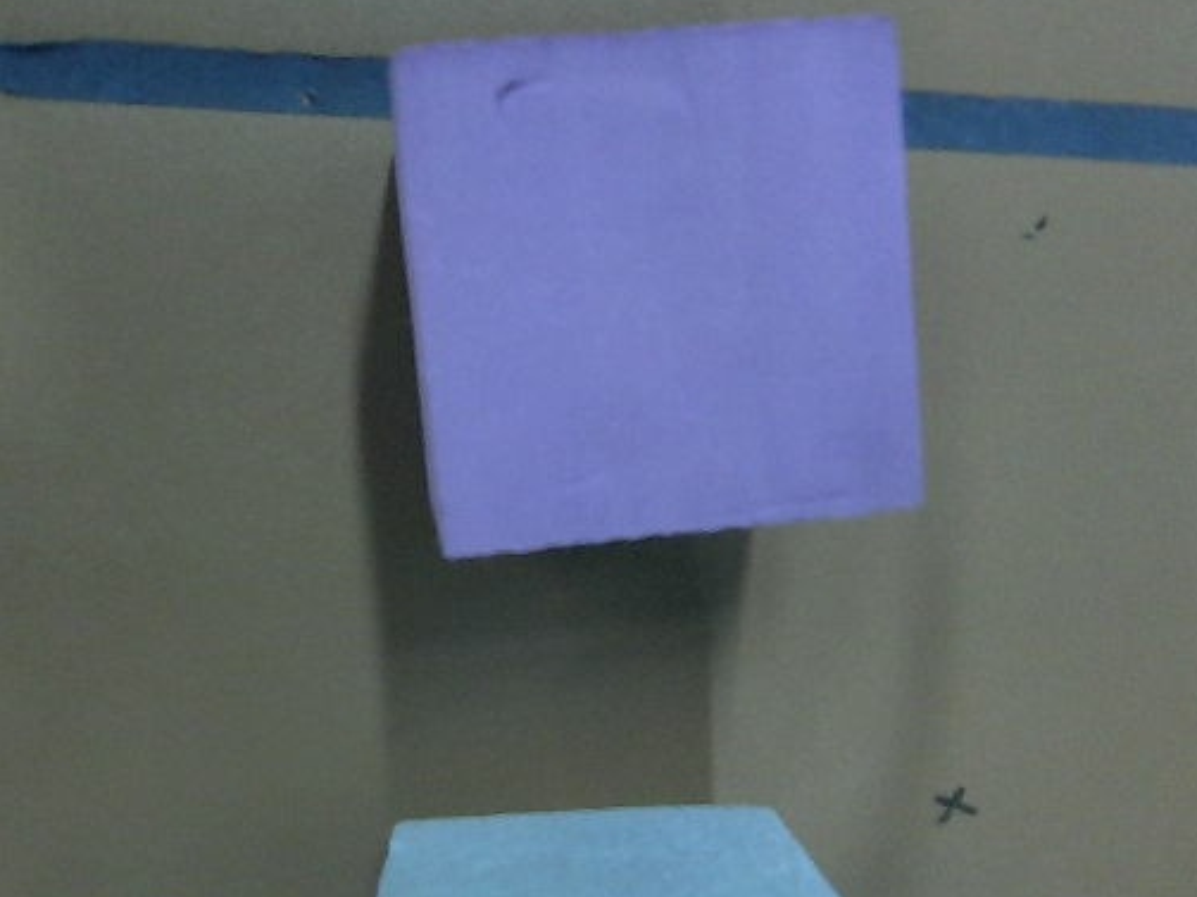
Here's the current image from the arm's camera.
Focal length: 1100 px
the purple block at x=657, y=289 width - 6.0 cm
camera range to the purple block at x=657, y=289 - 12.8 cm
